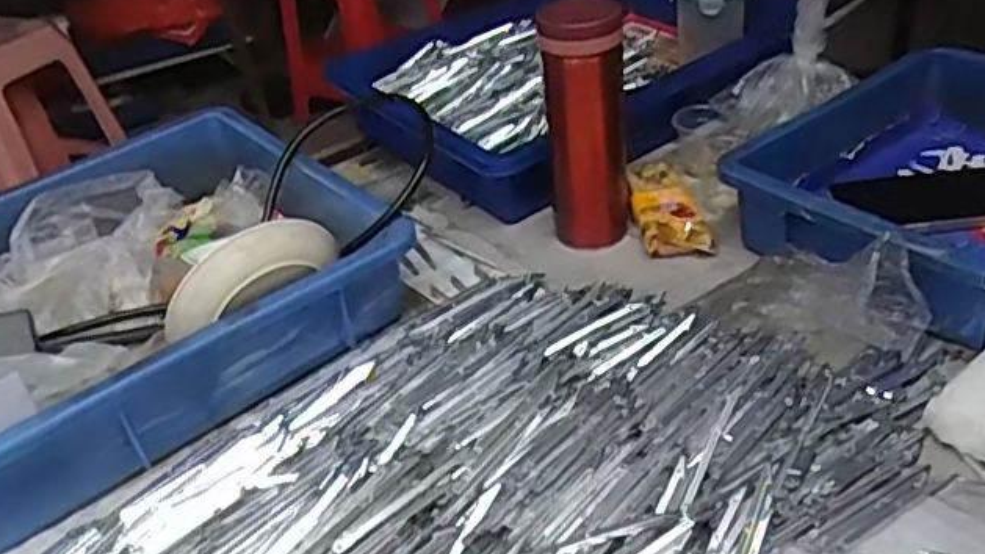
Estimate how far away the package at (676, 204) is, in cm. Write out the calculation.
Endpoints: (647, 163), (684, 254)
Real size ≈ 8.1 cm
Size in pixels = √((684 − 647)² + (254 − 163)²) = 98 px
Focal length ≈ 870 px
Depth = focal length × real size ÷ size in pixels = 870 × 8.1 ÷ 98 = 71.9 cm
